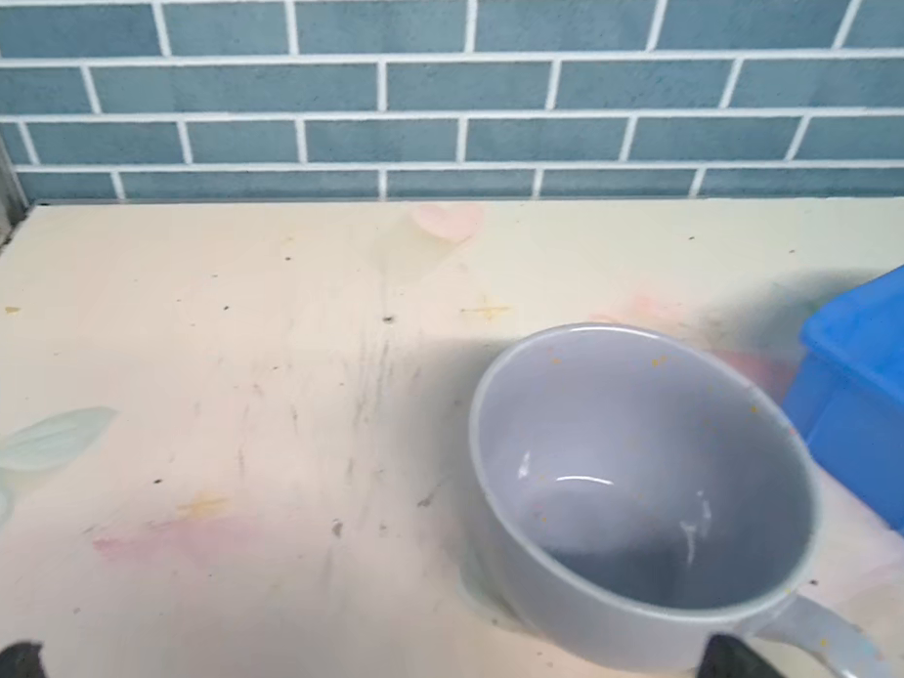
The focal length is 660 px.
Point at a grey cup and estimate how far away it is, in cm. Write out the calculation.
Position in the image: (569, 595)
Edges: (651, 671), (732, 368)
Apparent size = sqrt((732 - 651)^2 + (671 - 368)^2) = 314 px
True size: about 10.3 cm
Distance from the camera = focal length * true size / apparent size = 660 * 10.3 / 314 = 21.6 cm
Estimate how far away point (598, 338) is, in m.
0.271
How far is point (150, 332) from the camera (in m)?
0.397
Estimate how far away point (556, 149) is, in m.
0.505
